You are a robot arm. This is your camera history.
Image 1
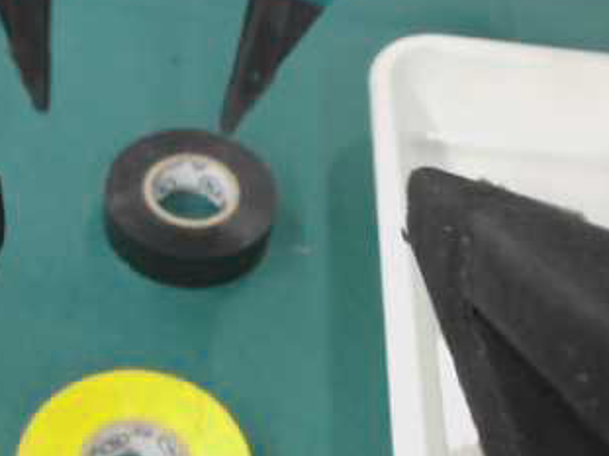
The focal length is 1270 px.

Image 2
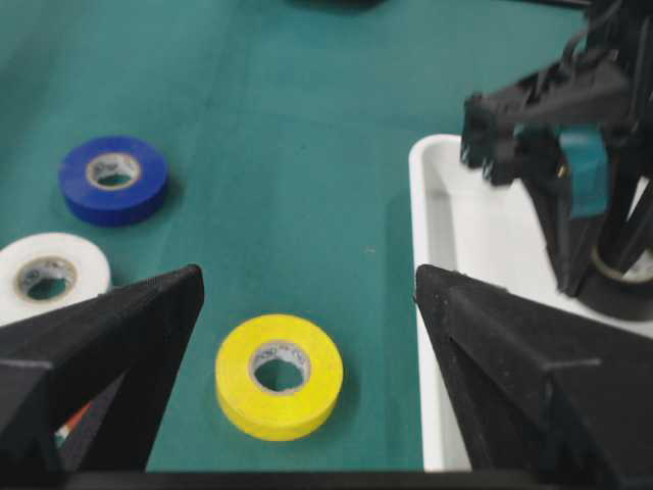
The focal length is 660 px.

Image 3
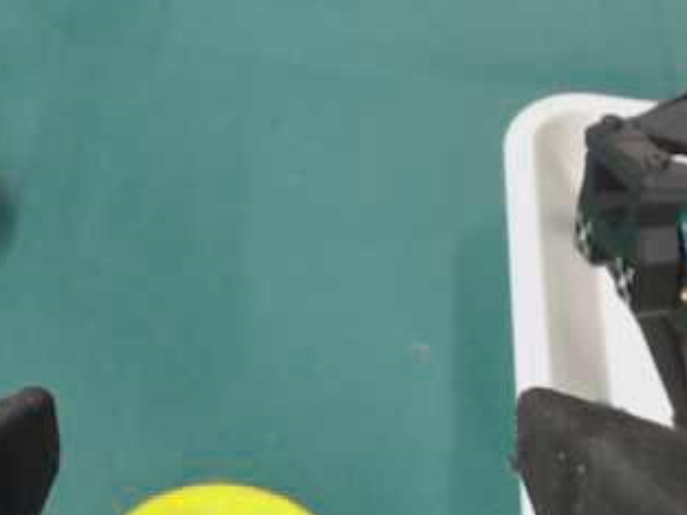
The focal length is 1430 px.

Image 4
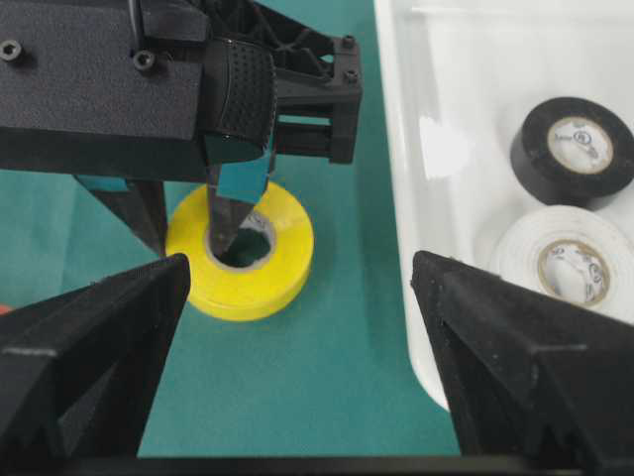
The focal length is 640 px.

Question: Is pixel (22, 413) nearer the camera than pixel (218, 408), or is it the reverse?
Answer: pixel (22, 413)

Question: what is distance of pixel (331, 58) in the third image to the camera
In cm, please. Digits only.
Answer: 55.8

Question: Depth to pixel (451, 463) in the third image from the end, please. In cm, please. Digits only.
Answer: 36.5

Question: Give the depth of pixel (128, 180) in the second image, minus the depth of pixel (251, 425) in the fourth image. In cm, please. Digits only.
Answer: 18.6

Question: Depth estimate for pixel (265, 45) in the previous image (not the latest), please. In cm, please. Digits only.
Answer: 55.7

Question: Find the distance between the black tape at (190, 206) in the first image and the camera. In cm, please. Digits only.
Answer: 48.8

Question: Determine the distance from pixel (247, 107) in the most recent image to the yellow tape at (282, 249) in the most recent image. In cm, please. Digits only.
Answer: 12.1

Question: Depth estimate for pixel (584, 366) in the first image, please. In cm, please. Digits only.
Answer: 10.3

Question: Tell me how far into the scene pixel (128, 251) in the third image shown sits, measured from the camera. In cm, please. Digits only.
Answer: 47.4

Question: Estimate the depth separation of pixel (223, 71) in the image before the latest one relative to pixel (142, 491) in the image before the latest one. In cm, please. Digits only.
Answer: 13.3

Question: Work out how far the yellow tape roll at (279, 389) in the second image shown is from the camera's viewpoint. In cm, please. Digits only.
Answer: 38.8

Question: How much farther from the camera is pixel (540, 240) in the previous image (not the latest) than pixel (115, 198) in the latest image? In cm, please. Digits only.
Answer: 20.0

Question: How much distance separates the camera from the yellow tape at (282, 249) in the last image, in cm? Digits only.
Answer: 30.4

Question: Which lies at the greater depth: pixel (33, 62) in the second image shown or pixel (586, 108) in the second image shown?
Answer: pixel (33, 62) in the second image shown

